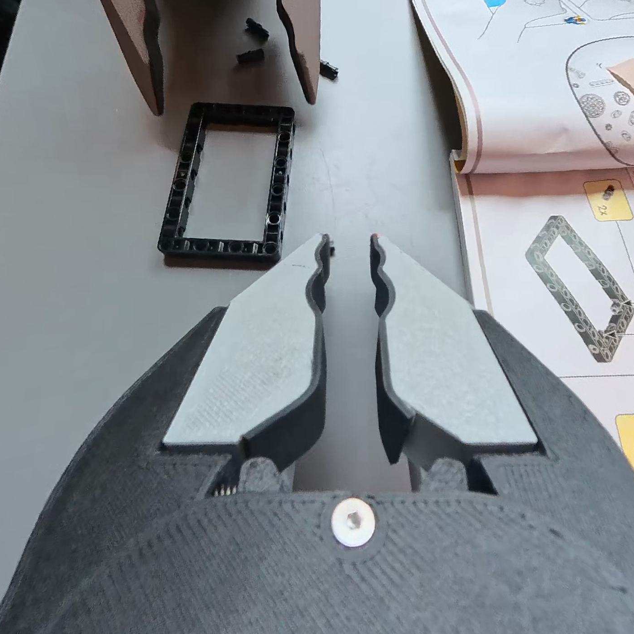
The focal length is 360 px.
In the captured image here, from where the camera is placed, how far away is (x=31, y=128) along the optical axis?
0.661ft

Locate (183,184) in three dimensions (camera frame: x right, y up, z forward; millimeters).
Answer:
(-65, 69, 182)

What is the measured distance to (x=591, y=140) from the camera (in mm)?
147

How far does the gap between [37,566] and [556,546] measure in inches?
2.71

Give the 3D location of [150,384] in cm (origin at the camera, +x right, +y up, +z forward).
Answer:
(-3.3, -1.2, 8.0)

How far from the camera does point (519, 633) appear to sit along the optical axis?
0.044 metres

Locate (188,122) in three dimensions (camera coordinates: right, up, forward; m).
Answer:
(-0.067, 0.106, 0.189)

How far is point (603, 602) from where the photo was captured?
1.75 inches

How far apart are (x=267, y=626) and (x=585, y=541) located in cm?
4.4

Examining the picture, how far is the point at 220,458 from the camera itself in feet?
0.220

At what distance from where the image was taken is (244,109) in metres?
0.190

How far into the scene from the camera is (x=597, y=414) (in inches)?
5.74

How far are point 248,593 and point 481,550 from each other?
30mm

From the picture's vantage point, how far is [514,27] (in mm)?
177

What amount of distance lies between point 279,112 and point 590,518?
20.6cm

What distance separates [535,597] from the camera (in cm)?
4.6
